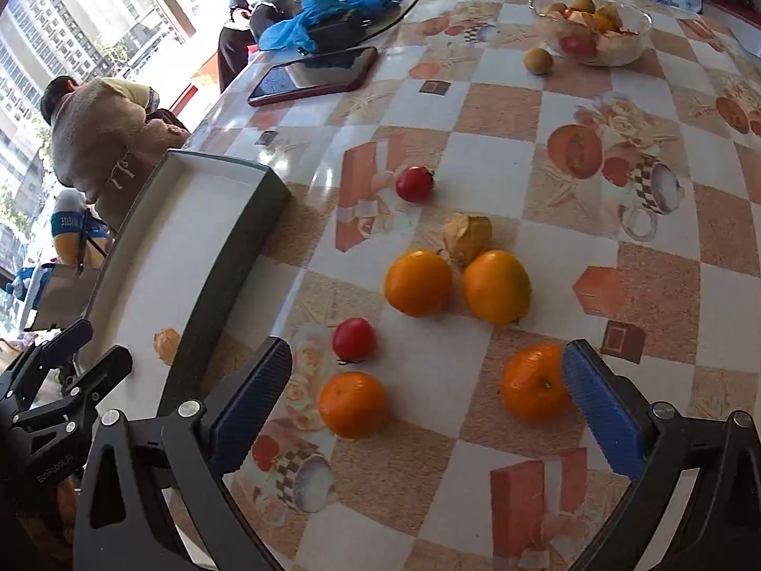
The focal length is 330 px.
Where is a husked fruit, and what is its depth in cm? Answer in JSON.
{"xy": [467, 236], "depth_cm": 17.0}
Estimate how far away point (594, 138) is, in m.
0.208
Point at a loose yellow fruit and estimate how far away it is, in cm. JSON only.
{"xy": [538, 60], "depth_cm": 23.4}
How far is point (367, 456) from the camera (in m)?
0.152
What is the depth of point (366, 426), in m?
0.140
